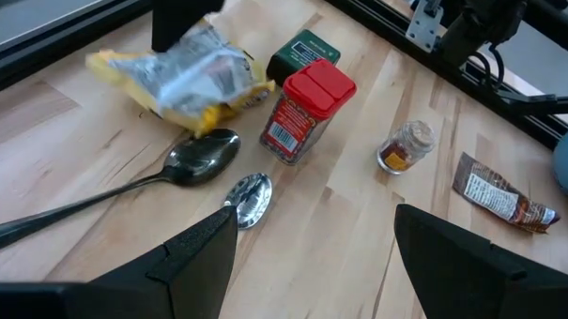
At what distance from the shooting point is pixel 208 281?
0.078 meters

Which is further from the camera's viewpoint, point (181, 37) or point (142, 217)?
point (181, 37)

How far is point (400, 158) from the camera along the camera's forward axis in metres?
0.327

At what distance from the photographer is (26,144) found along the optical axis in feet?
0.770

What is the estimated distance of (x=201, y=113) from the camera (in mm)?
264

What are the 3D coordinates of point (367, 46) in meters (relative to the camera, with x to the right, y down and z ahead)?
(0.131, -0.177, 0.474)

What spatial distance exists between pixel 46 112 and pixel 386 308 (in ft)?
1.090

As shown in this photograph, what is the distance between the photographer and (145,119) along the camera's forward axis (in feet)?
0.918

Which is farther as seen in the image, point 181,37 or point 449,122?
point 449,122

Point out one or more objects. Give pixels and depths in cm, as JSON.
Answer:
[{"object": "smaller shiny spoon", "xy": [251, 198], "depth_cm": 26.3}, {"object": "flat green tin", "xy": [303, 49], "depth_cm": 36.5}, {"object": "red-lidded spice tin", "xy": [306, 109], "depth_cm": 24.7}, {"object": "shiny metal spoon", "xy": [138, 181], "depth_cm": 24.6}]

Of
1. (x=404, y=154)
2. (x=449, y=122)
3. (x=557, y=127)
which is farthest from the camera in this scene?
(x=557, y=127)

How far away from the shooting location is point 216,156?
0.265 metres

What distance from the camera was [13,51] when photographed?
0.255 metres

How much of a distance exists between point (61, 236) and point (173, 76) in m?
0.148

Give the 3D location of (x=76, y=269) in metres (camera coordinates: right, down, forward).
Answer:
(-0.139, 0.074, 0.204)

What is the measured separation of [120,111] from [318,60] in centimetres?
18.5

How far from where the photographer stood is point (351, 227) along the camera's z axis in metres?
0.293

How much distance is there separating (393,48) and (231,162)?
0.365m
